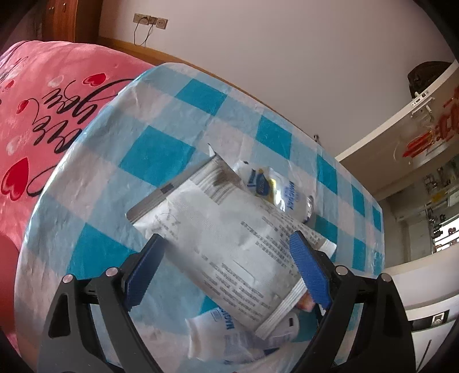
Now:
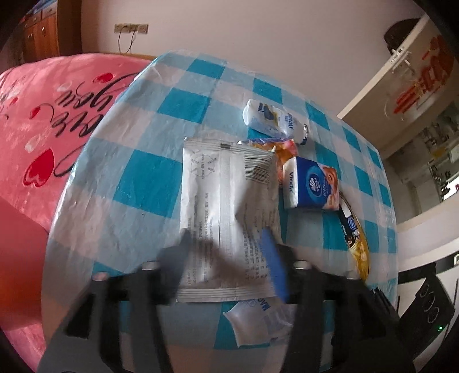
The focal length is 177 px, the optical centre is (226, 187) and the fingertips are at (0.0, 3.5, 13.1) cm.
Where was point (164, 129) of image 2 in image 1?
[123, 197]
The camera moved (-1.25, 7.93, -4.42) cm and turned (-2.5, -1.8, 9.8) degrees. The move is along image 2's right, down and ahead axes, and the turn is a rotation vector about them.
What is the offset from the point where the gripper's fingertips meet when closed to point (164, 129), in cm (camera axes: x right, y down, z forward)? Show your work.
Match in image 1: (123, 197)
Lens distortion: too large to triangulate
Depth ≈ 17.4 cm
Right of the camera ≈ -6.7 cm
Down from the camera ≈ -6.2 cm
Offset = (right, down, depth) − fingertips = (-6.7, -6.2, 17.4) − (0.0, 3.5, 13.1) = (-6.7, -9.7, 4.3) cm
Between the fingers? no
